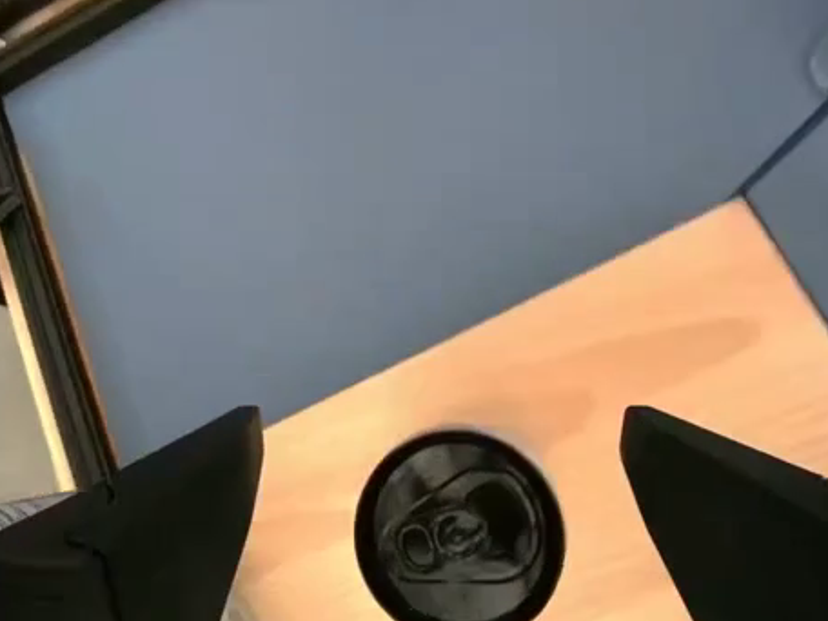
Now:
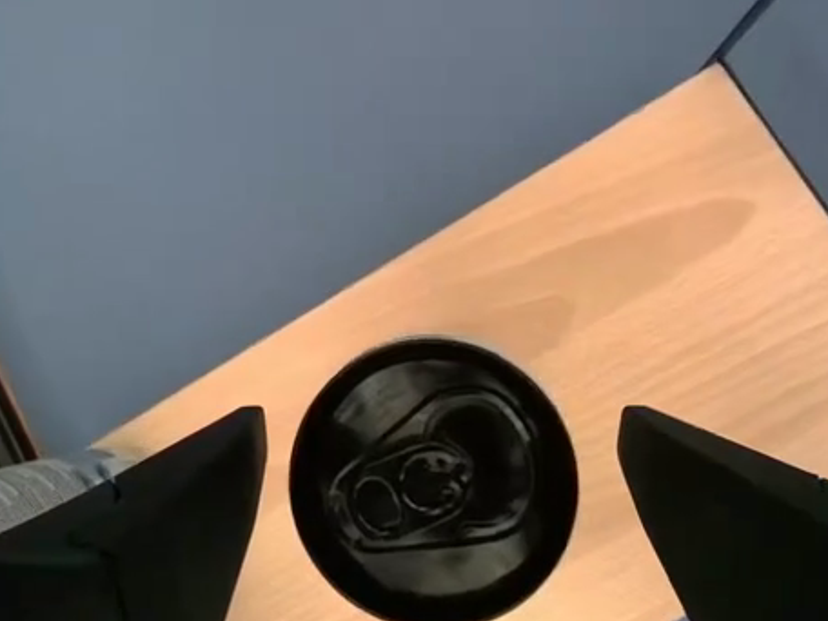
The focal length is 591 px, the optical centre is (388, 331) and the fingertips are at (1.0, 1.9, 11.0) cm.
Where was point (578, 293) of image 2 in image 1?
[597, 387]
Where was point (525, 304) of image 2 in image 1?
[550, 392]
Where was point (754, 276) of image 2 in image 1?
[760, 387]
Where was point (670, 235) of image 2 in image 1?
[685, 344]
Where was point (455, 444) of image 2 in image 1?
[477, 509]
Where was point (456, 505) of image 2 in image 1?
[473, 554]
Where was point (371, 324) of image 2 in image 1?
[414, 398]
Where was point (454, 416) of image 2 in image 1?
[480, 489]
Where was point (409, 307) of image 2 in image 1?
[448, 387]
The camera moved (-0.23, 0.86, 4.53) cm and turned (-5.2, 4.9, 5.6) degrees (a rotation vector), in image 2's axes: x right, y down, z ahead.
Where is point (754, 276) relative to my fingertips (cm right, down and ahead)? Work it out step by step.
Match in image 1: (760, 387)
Lens distortion: small
Without the rotation = (760, 387) rotated by (5.2, -4.9, -5.6) degrees = (693, 300)
Parallax in x = 693 − 754 = -61 px
Pixels from centre = 693 − 388 = 305 px
Depth = (focal length × move right − pixels from centre × move ahead) ÷ parallax = (591 × (-0.23) − 305 × 4.53) ÷ (-61) = (-135.93 − 1381.65) ÷ (-61) = -1517.58 ÷ (-61) = 24.9 cm
Right of the camera ≈ 15.6 cm
Down from the camera ≈ -2.3 cm
From the fingertips = (right, down, depth) − fingertips = (15.6, -2.3, 24.9) − (1.0, 1.9, 11.0) = (14.6, -4.2, 13.9) cm
Between the fingers? no
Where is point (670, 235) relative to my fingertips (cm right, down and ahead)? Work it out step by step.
Match in image 1: (685, 344)
Lens distortion: small
Without the rotation = (685, 344) rotated by (5.2, -4.9, -5.6) degrees = (623, 265)
Parallax in x = 623 − 670 = -47 px
Pixels from centre = 623 − 388 = 235 px
Depth = (focal length × move right − pixels from centre × move ahead) ÷ parallax = (591 × (-0.23) − 235 × 4.53) ÷ (-47) = (-135.93 − 1064.55) ÷ (-47) = -1200.48 ÷ (-47) = 25.5 cm
Right of the camera = (x − centre x) × depth ÷ focal length = (670 − 388) × 25.5 ÷ 591 = 12.2 cm
Down from the camera = (y − centre y) × depth ÷ focal length = (235 − 331) × 25.5 ÷ 591 = -4.1 cm
From the fingertips = (right, down, depth) − fingertips = (12.2, -4.1, 25.5) − (1.0, 1.9, 11.0) = (11.2, -6.0, 14.5) cm
Between the fingers? no
